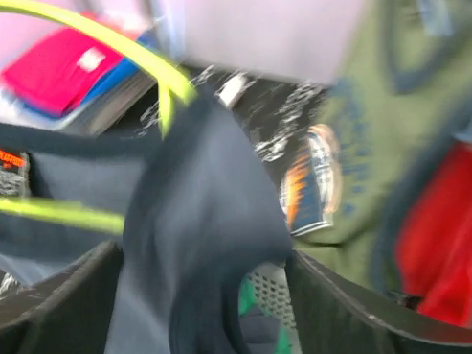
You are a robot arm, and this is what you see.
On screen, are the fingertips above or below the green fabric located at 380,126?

below

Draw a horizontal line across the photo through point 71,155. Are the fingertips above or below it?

below

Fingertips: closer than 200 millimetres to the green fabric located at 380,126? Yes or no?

no

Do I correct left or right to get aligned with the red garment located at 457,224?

right

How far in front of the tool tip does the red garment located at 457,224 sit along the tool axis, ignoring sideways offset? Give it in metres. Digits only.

0.086

